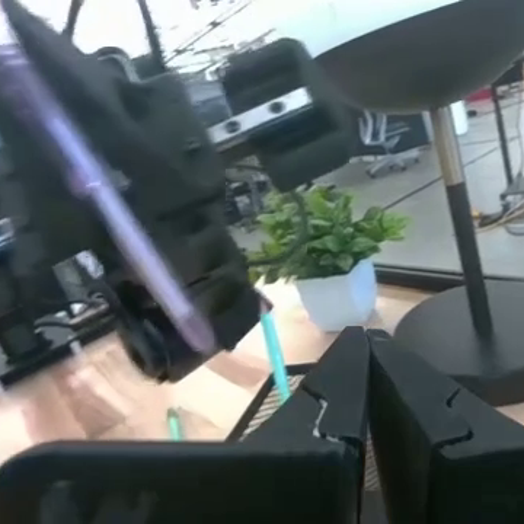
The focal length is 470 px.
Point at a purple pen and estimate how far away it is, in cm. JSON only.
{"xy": [25, 93], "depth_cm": 13.2}
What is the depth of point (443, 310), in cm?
43.1
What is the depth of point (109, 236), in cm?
17.0
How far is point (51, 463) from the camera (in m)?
0.034
